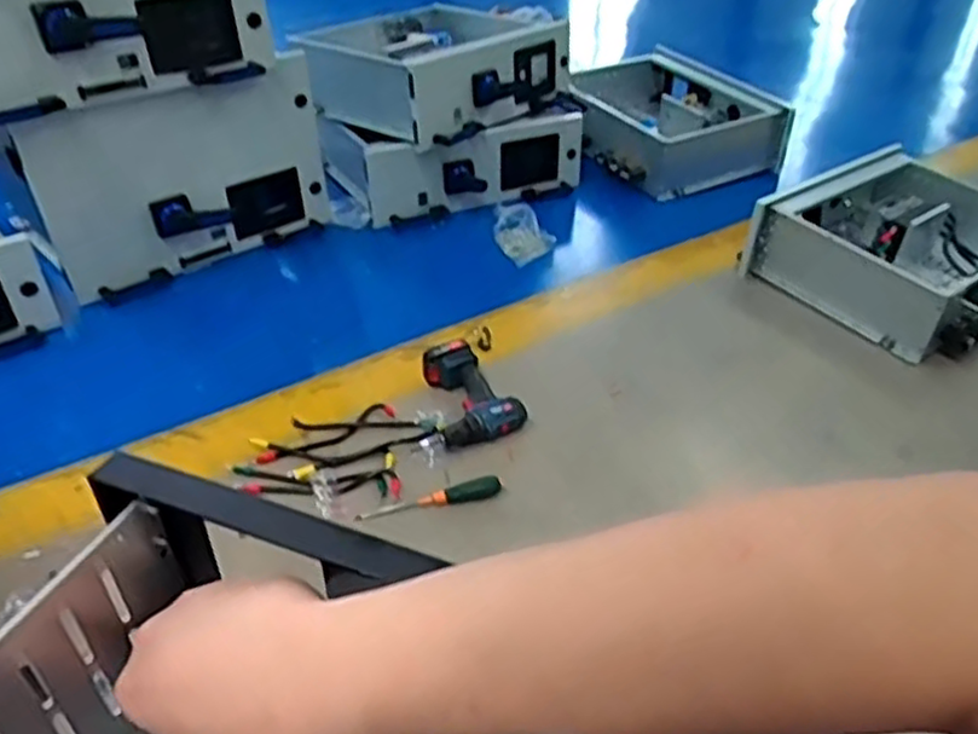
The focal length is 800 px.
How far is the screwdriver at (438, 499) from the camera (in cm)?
124.2
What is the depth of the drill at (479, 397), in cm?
139.5
